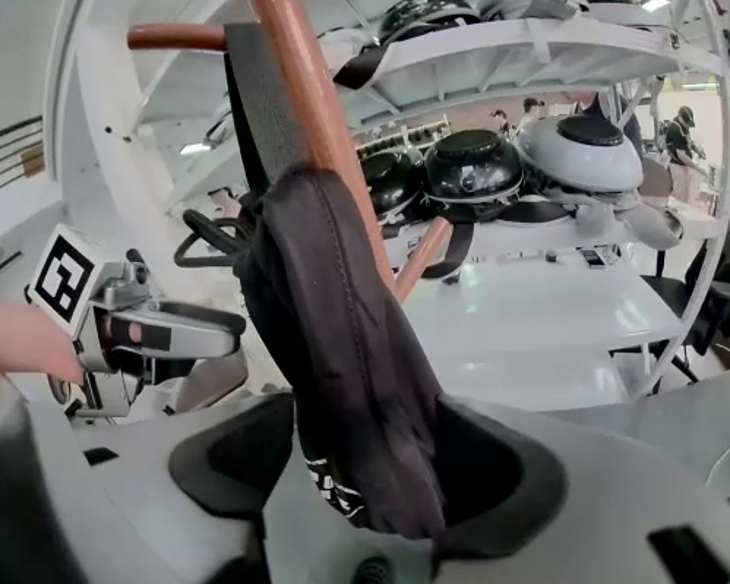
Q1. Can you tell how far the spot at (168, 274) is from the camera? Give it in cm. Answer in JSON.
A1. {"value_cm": 104.3}

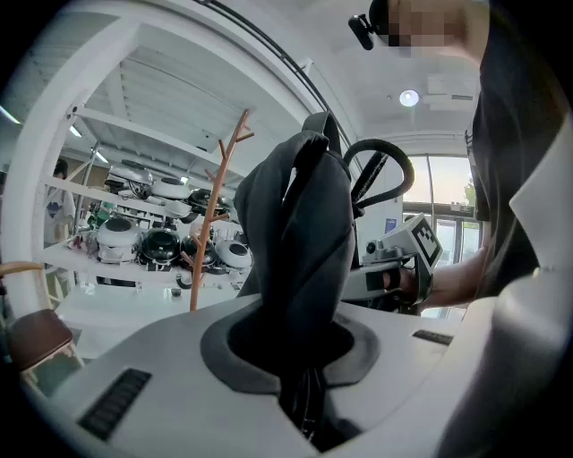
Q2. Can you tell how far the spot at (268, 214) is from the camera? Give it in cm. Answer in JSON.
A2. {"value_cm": 8.2}

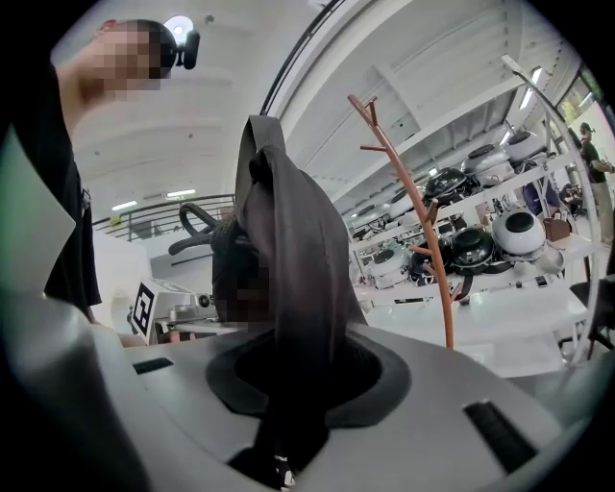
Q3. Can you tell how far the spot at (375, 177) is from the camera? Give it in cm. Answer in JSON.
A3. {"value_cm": 109.9}

